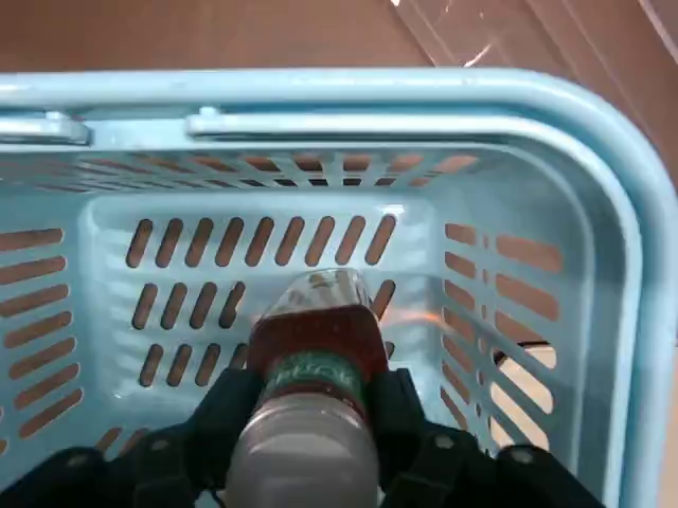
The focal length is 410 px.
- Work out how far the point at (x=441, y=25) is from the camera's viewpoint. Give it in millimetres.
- 275 millimetres
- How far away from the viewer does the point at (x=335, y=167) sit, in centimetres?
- 18.2 centimetres
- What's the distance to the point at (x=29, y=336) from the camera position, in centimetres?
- 24.9 centimetres
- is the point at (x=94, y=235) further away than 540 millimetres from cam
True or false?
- false
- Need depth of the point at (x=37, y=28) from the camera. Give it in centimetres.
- 27.5 centimetres
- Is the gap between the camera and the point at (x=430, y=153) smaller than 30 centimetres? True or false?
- true
